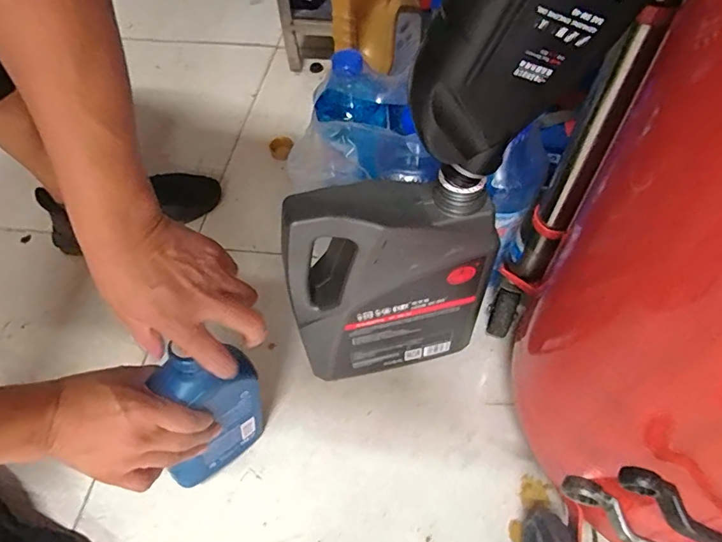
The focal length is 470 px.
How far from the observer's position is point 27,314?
0.74m

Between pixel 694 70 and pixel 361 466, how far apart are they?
514mm

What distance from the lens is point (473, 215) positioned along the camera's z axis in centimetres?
43.8

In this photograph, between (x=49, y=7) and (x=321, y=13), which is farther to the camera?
(x=321, y=13)

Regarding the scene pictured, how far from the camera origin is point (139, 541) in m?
0.55

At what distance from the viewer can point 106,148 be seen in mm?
312

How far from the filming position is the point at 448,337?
598 mm

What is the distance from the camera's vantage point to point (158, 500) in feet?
1.85

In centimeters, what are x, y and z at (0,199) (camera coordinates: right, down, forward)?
(-82.5, -16.4, 107.4)

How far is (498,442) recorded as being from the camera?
0.60 meters

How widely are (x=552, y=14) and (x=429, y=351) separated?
1.418ft

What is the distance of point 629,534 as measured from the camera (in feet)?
1.06

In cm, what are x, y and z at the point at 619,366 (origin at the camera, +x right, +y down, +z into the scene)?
(28.8, 10.7, 52.2)

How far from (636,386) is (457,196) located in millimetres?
306

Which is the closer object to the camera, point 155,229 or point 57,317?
point 155,229

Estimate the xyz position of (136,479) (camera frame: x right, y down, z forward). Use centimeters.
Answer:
(-20.7, 19.2, 43.3)

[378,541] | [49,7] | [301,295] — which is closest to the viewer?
[49,7]

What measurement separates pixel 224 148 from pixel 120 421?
0.65 m

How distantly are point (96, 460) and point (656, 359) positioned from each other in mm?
550

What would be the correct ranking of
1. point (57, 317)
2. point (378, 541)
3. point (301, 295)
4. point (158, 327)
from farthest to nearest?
1. point (57, 317)
2. point (378, 541)
3. point (301, 295)
4. point (158, 327)

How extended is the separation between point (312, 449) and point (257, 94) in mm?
779

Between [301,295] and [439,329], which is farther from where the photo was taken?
[439,329]

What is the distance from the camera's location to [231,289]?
0.40 meters
